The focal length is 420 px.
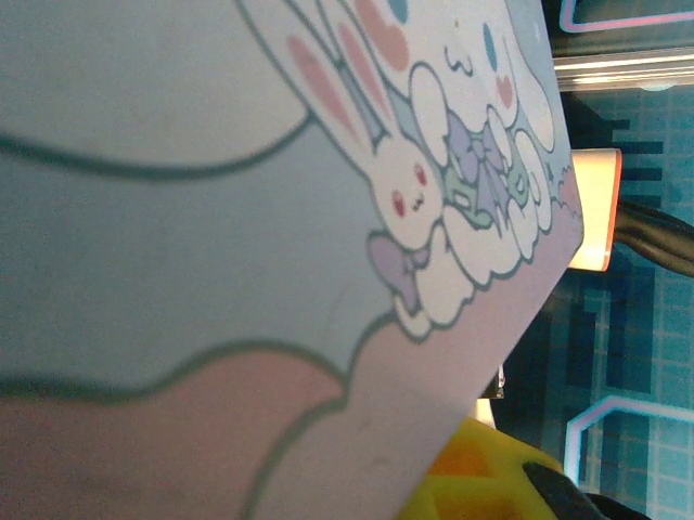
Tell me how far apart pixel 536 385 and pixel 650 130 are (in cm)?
41.8

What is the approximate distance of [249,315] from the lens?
0.047 metres

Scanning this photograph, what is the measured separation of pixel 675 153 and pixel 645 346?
0.285 meters

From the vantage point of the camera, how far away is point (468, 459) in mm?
61

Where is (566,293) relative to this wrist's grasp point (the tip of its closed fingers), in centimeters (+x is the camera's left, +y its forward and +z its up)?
(-32.2, 52.5, -1.5)

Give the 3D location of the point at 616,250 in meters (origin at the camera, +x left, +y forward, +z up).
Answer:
(-0.391, 0.607, 0.013)

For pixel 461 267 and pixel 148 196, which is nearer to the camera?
pixel 148 196

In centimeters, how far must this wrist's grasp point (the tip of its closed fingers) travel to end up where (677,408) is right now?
63.9

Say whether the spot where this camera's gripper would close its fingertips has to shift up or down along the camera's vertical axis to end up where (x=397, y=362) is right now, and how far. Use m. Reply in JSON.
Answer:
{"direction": "up", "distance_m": 0.019}

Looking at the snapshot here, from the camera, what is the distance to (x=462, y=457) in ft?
0.208

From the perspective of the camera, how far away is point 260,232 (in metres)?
0.049

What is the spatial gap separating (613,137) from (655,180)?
9.0cm

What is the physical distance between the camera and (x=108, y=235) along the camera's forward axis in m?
0.039

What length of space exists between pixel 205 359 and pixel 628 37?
0.777 metres

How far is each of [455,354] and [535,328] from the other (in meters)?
0.614

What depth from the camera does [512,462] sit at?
0.201 ft

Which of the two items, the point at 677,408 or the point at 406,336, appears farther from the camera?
the point at 677,408

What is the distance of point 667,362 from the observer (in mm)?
555

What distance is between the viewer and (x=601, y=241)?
1.406ft

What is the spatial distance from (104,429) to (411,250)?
4.7 cm

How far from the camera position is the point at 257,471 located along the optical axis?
0.044m

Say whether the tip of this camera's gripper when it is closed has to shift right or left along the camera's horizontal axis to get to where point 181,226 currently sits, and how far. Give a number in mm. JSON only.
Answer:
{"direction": "left", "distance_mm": 18}

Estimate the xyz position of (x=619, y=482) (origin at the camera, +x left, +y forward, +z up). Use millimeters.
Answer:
(-356, 544, -291)

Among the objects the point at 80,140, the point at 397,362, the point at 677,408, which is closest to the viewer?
the point at 80,140

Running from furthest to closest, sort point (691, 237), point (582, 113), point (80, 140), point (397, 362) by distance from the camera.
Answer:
point (582, 113), point (691, 237), point (397, 362), point (80, 140)

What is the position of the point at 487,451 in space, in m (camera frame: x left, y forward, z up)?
(-0.021, 0.063, -0.029)

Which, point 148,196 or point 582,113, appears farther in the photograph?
point 582,113
